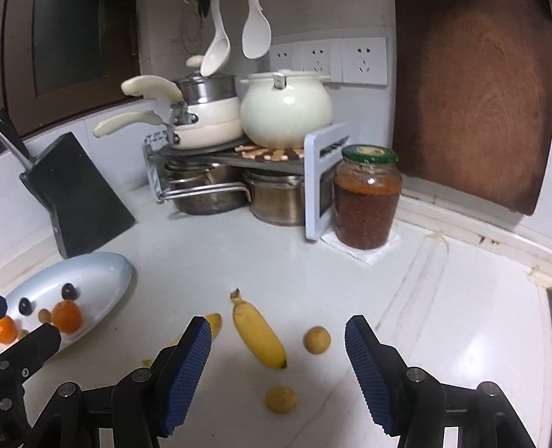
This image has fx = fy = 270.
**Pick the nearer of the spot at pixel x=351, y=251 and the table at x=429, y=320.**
It looks like the table at x=429, y=320 is nearer.

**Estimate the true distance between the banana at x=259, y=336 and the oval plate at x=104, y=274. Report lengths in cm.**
Approximately 29.1 cm.

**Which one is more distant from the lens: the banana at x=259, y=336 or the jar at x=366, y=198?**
The jar is the farther one.

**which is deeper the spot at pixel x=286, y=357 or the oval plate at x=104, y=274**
The oval plate at x=104, y=274 is the more distant one.

